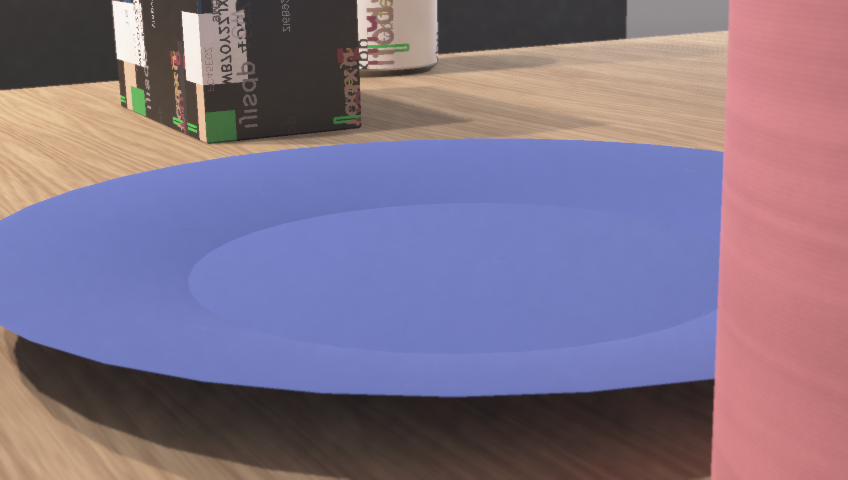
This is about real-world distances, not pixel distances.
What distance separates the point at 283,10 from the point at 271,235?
188 mm

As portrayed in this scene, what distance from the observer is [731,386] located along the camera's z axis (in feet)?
0.461

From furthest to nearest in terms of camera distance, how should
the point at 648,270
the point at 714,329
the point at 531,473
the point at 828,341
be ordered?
the point at 648,270 → the point at 714,329 → the point at 531,473 → the point at 828,341

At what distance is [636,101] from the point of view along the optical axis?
0.568 metres

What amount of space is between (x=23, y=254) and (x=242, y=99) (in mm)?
222

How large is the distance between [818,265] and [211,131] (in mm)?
380

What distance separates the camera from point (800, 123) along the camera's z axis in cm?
12.1

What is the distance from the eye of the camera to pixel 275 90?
19.16 inches

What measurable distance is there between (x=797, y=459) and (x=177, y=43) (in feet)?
1.327

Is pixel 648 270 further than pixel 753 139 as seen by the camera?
Yes

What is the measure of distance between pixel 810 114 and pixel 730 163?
0.78 inches

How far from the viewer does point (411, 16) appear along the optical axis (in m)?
0.678

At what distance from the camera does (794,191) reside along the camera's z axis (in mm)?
123

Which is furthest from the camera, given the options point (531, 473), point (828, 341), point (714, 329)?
point (714, 329)

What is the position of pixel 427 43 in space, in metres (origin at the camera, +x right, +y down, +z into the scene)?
(0.002, -0.111, 0.691)

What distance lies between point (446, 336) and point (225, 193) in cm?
12.2

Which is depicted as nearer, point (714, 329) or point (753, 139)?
point (753, 139)

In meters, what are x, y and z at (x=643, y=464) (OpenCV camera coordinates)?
(0.033, 0.034, 0.187)

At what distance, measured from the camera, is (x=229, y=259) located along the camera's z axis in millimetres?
294

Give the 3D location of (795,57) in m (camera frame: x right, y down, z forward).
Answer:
(0.036, -0.018, 0.120)

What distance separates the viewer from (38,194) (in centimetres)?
39.3

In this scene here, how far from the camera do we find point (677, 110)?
0.538 metres
